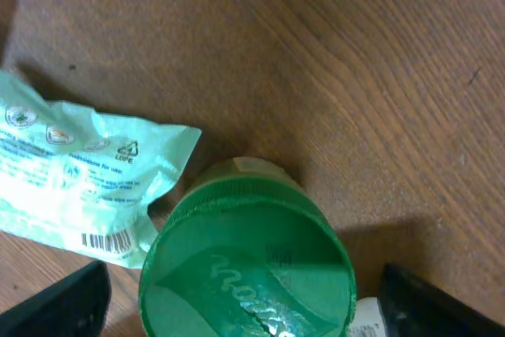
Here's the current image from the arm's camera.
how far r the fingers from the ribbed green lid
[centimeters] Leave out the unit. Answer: 0.7
